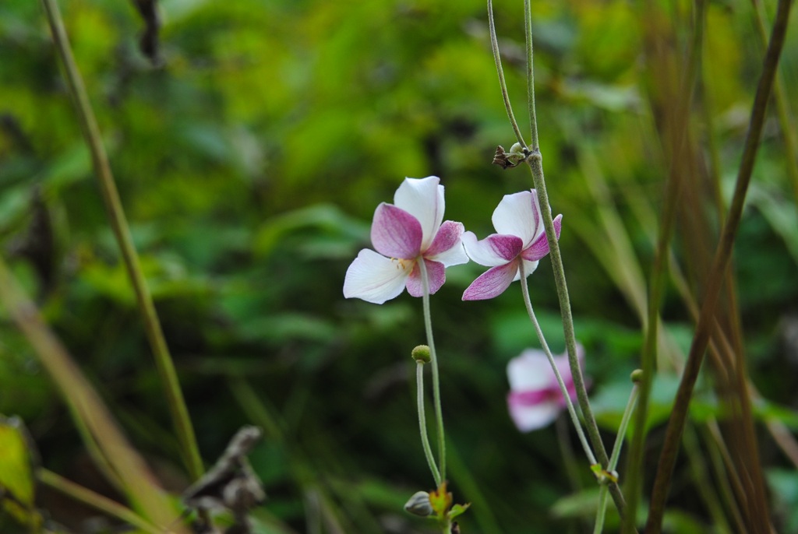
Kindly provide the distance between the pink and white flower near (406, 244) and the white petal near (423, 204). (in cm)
1.9 centimeters
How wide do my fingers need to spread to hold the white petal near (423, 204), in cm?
2.0 centimeters
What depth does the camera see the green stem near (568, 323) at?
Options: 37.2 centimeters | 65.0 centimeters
37.2 centimeters
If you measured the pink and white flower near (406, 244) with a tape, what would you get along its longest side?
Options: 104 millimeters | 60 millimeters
60 millimeters
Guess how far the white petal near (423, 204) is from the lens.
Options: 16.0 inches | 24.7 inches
16.0 inches
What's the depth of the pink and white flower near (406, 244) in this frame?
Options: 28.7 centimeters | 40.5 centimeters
40.5 centimeters
